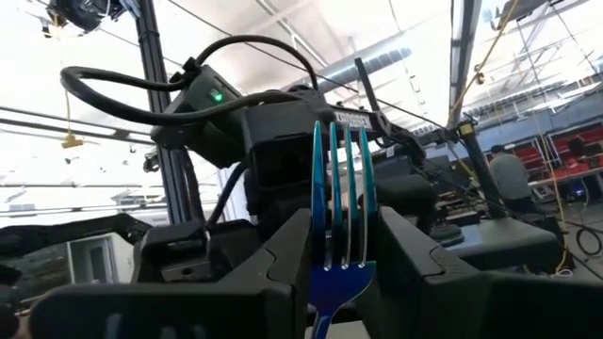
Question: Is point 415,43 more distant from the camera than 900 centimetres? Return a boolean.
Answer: false

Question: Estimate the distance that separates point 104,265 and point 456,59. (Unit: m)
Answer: about 4.854 metres

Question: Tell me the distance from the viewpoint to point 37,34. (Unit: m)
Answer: about 2.292 metres

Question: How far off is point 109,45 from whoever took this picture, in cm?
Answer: about 270.3 centimetres

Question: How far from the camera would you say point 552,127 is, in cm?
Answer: about 411.9 centimetres

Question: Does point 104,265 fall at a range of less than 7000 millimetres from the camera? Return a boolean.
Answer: true

